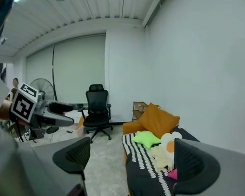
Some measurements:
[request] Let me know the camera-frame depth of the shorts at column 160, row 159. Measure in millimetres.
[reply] 608 mm
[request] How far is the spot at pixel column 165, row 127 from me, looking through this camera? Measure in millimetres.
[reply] 866 mm
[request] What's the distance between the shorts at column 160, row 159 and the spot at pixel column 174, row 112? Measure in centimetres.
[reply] 67.6 cm
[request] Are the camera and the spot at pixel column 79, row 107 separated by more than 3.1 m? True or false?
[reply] False
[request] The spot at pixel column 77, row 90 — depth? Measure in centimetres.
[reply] 207.7 cm
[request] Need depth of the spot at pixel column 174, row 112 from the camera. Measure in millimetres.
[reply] 948 mm
